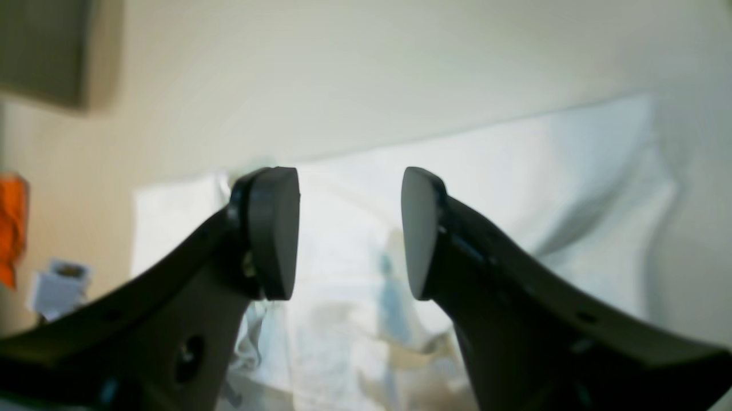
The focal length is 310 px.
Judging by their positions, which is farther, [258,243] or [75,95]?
[75,95]

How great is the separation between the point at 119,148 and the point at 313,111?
32.8 centimetres

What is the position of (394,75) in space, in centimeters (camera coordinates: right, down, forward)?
(2.5, -11.5, 27.6)

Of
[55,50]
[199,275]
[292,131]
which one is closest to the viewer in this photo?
[199,275]

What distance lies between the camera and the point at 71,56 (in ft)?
1.507

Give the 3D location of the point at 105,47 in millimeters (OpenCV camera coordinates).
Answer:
(-374, -229, 445)

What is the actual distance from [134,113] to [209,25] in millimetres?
173

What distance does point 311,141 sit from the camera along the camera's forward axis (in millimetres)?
311

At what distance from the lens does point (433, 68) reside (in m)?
0.265

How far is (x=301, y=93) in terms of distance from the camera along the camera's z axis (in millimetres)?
315

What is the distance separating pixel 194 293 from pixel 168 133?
0.413m

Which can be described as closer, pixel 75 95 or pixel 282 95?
pixel 282 95

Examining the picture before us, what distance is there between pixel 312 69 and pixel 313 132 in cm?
6.1

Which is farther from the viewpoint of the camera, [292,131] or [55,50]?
[55,50]

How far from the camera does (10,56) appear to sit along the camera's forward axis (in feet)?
1.336

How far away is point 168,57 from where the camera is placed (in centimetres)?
39.1

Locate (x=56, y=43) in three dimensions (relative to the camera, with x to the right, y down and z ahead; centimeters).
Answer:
(-44.6, -23.5, 44.3)

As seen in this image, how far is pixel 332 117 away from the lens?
0.300 metres

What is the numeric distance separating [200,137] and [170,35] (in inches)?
5.38

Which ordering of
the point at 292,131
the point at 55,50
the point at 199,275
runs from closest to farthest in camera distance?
the point at 199,275, the point at 292,131, the point at 55,50

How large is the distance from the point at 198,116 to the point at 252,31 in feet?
0.396

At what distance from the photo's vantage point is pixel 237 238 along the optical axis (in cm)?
8.2

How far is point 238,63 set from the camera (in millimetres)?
347
